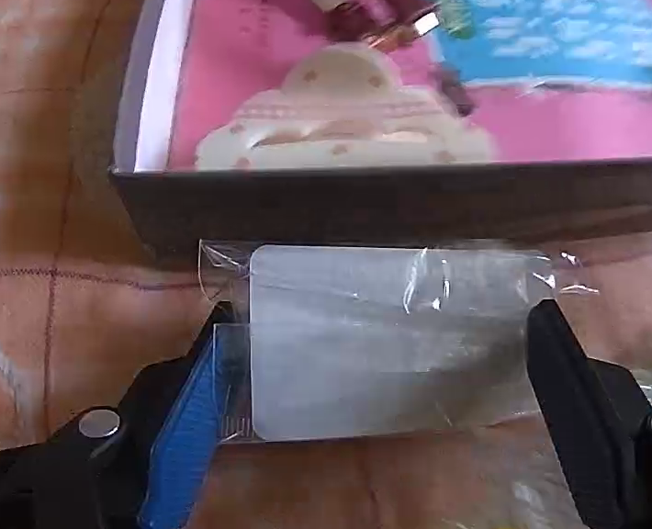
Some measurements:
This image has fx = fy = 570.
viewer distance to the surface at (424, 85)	189 millimeters
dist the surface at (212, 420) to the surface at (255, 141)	72 millimeters
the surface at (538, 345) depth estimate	108 millimeters
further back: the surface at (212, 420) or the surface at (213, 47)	the surface at (213, 47)
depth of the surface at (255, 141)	141 millimeters
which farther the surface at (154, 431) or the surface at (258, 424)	the surface at (258, 424)
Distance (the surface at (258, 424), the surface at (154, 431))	34 millimeters
